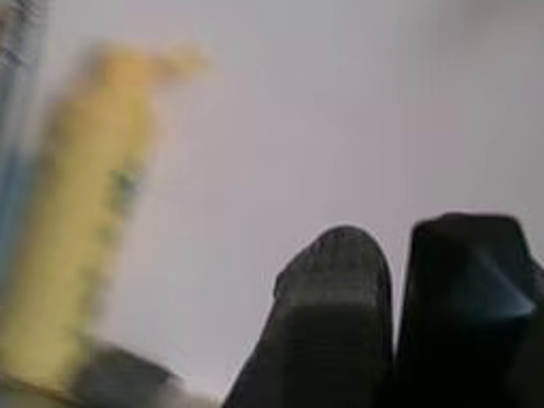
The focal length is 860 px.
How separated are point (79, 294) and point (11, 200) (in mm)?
60

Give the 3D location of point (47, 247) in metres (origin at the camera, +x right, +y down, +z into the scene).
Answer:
(-0.116, 0.022, 0.454)

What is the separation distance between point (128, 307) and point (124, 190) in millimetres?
78

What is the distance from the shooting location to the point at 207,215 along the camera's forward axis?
1.655 feet

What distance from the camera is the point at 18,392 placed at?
46.8 centimetres

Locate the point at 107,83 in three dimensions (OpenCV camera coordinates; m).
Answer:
(-0.086, -0.063, 0.458)

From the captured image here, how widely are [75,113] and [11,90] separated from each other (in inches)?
3.05

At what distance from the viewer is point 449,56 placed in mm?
511

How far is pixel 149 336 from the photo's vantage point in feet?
1.678

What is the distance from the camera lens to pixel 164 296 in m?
0.509

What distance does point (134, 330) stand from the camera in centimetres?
51.0

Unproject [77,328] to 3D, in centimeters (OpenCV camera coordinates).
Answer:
(-10.5, 6.7, 47.6)

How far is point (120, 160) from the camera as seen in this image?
0.458 m

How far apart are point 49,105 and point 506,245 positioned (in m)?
0.435

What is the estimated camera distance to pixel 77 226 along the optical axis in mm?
453

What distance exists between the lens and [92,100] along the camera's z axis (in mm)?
454
